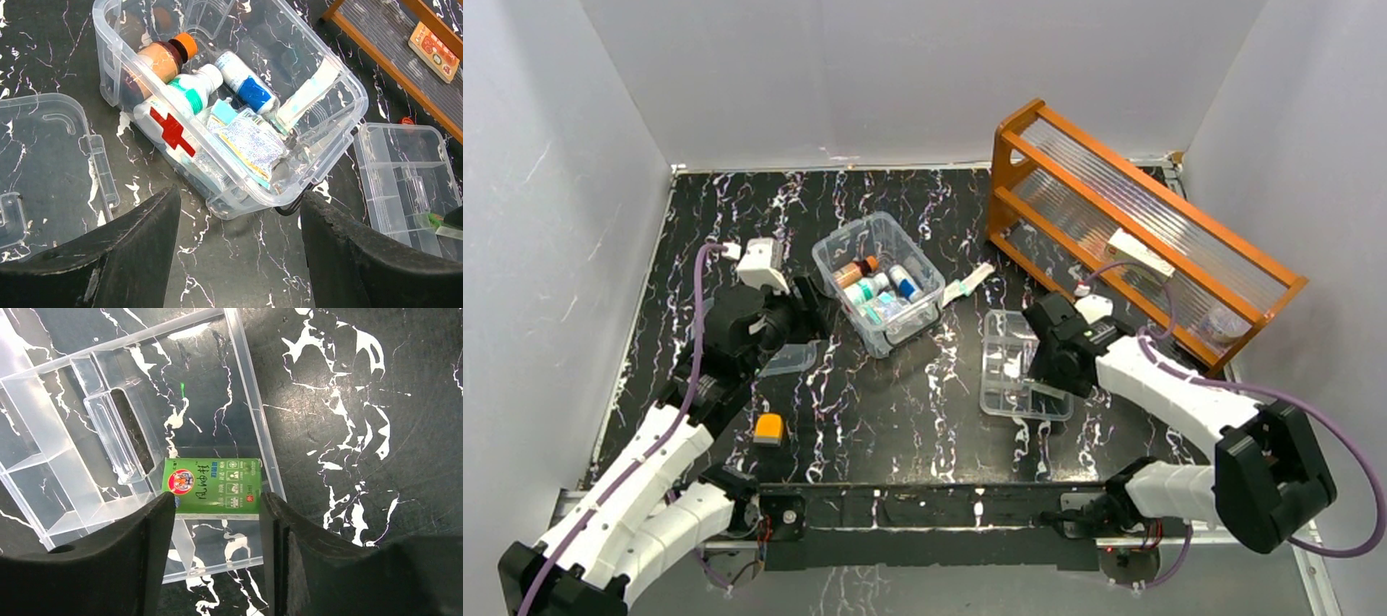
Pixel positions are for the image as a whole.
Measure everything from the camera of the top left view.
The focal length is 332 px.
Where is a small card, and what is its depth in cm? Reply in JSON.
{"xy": [433, 51], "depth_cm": 56.7}
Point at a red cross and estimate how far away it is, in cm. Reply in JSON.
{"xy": [173, 129], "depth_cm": 29.1}
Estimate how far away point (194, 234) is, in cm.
33.9
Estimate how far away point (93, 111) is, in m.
0.340
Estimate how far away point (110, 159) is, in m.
0.331
